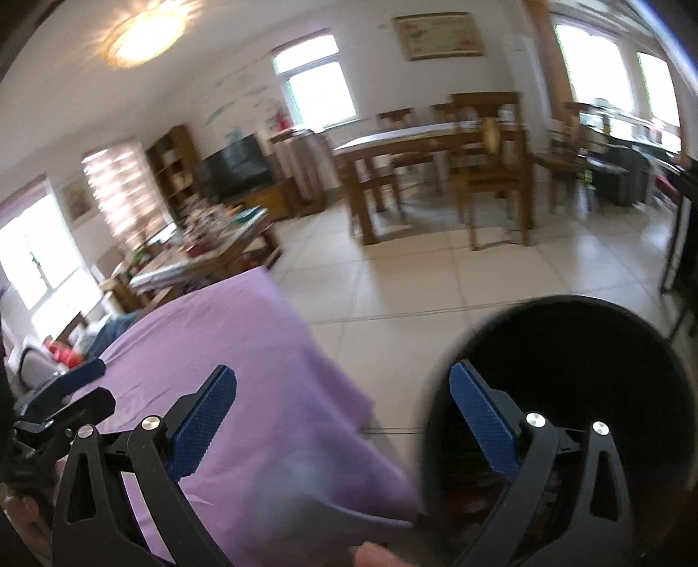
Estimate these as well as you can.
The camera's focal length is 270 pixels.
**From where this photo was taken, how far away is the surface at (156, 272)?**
187 centimetres

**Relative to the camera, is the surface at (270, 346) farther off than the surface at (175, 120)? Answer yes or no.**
No

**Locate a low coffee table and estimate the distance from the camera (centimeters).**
(205, 257), 166 centimetres

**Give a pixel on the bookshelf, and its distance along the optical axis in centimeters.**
(172, 170), 316 centimetres

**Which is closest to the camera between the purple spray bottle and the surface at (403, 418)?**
I can't find the purple spray bottle in this picture.

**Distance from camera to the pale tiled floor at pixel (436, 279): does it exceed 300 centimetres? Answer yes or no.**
No

